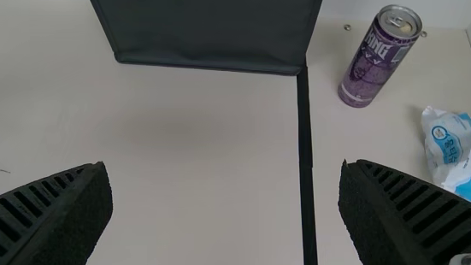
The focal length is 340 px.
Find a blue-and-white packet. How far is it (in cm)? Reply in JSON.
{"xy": [458, 154], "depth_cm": 44.5}
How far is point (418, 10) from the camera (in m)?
0.585
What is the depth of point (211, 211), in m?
0.440
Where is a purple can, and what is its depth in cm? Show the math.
Position in the image: (376, 60)
Endpoints: (342, 100), (410, 10)
Apparent size = √((410 − 342)² + (100 − 10)²) = 113 px
Real size ≈ 15.4 cm
Distance = focal length × real size / apparent size = 340 × 15.4 / 113 = 46.3 cm
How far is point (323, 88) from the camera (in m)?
0.536
